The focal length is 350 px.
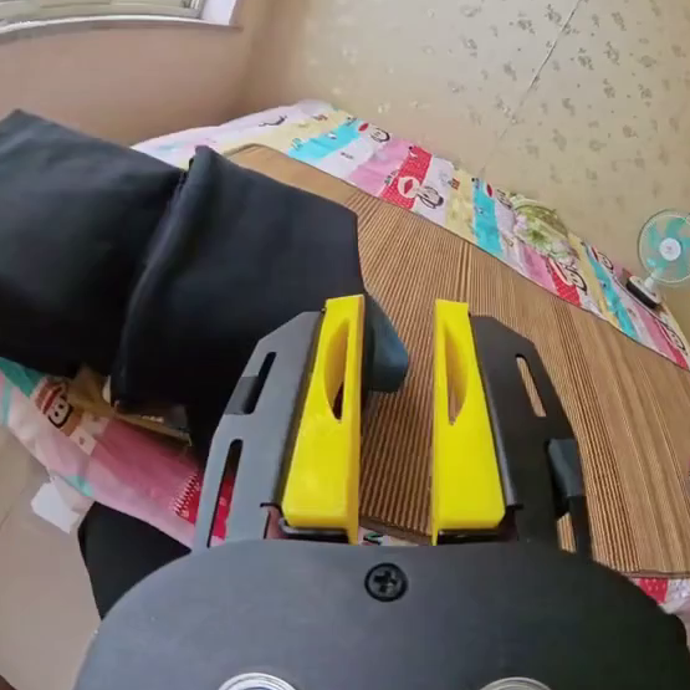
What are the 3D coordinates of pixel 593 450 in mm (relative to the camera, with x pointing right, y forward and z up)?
(537, 634, -249)

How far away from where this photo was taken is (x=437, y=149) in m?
1.629

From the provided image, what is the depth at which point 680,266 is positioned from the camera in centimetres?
120.8

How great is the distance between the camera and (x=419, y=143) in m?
1.638

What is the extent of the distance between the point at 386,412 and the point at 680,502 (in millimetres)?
844

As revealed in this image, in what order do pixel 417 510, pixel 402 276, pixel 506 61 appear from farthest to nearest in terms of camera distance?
pixel 506 61 → pixel 402 276 → pixel 417 510

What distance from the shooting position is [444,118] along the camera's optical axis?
1.514 meters

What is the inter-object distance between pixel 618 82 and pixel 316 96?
162.2 centimetres

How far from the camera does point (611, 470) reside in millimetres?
607

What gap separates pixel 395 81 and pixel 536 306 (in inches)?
54.35

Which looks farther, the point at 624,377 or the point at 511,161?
the point at 511,161

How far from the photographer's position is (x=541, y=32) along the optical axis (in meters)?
1.066

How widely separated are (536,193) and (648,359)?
1070 millimetres

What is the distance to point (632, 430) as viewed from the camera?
2.358 ft

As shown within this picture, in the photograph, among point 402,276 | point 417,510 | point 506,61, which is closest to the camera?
point 417,510

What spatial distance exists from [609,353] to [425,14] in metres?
1.758

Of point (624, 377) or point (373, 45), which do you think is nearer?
point (624, 377)

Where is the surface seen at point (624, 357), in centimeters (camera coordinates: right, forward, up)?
(94.7, 95.6, -6.5)

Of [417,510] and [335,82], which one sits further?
[335,82]

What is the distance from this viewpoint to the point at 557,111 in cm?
128.1

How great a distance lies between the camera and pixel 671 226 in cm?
118.2

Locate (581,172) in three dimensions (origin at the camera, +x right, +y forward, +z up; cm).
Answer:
(122.4, 142.1, 90.0)

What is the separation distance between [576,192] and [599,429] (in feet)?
4.762
